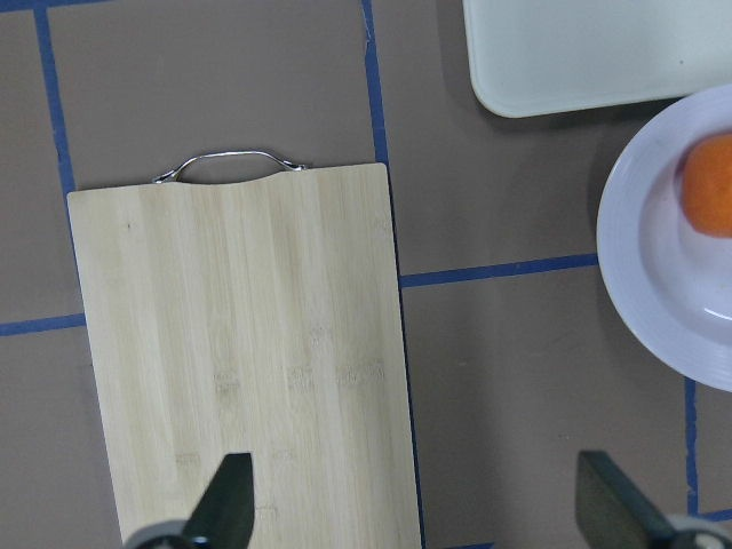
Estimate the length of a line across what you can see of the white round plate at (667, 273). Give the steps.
Physical size: about 19.0 cm
Edges: (664, 110), (664, 360)
Apparent size = 360 - 110 = 250 px
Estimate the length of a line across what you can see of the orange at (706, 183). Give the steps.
Physical size: about 7.0 cm
Edges: (706, 138), (706, 233)
Apparent size = 233 - 138 = 95 px
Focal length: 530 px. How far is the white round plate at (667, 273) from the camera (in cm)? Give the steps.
Distance = focal length * physical size / apparent size = 530 * 19.0 / 250 = 40.3 cm
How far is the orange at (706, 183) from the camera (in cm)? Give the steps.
Distance = focal length * physical size / apparent size = 530 * 7.0 / 95 = 39.1 cm
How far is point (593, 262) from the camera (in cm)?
43.2
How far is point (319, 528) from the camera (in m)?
0.44
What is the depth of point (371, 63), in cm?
40.9
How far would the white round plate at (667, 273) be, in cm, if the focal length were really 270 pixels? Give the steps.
Distance = focal length * physical size / apparent size = 270 * 19.0 / 250 = 20.5 cm
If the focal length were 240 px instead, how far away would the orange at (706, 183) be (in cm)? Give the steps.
Distance = focal length * physical size / apparent size = 240 * 7.0 / 95 = 17.7 cm
